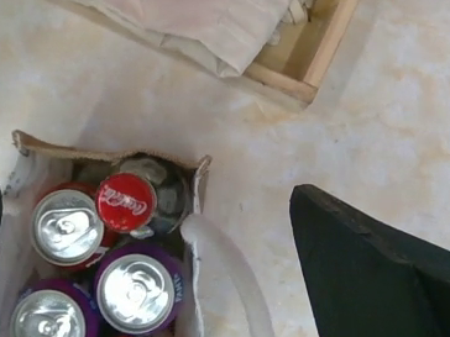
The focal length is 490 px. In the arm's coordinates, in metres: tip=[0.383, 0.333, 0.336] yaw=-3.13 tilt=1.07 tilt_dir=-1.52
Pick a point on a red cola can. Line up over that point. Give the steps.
Red cola can: at (69, 235)
Spot straight below the gripper: (158, 201)
Gap right in the picture ≈ -0.070 m
Gap up in the picture ≈ -0.019 m
Picture right, in the arm's axes = (cos(yaw), sin(yaw)) = (cos(-3.13), sin(-3.13)) = (-1.000, -0.012)
Picture up, in the arm's axes = (-sin(yaw), cos(yaw)) = (0.012, -1.000)
Move = gap right × picture right + gap up × picture up = -0.070 × (-1.000, -0.012) + (-0.019) × (0.012, -1.000) = (0.070, 0.020) m
Target = tip + move = (0.383, 0.333) + (0.070, 0.020) = (0.453, 0.353) m
Length of the move = √(0.070² + 0.020²) = 0.073 m
Lined up to begin with (within 0.02 m)? 0.073 ≥ 0.02, so no
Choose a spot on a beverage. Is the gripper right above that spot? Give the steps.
Beverage: at (56, 319)
Spot straight below the gripper: (158, 201)
Gap right in the picture ≈ -0.078 m
Gap up in the picture ≈ -0.077 m
Picture right, in the arm's axes = (cos(yaw), sin(yaw)) = (cos(-3.13), sin(-3.13)) = (-1.000, -0.012)
Picture up, in the arm's axes = (-sin(yaw), cos(yaw)) = (0.012, -1.000)
Move = gap right × picture right + gap up × picture up = -0.078 × (-1.000, -0.012) + (-0.077) × (0.012, -1.000) = (0.077, 0.078) m
Target = tip + move = (0.383, 0.333) + (0.077, 0.078) = (0.460, 0.411) m
Length of the move = √(0.077² + 0.078²) = 0.110 m
Lined up (within 0.02 m)? 0.110 ≥ 0.02, so no
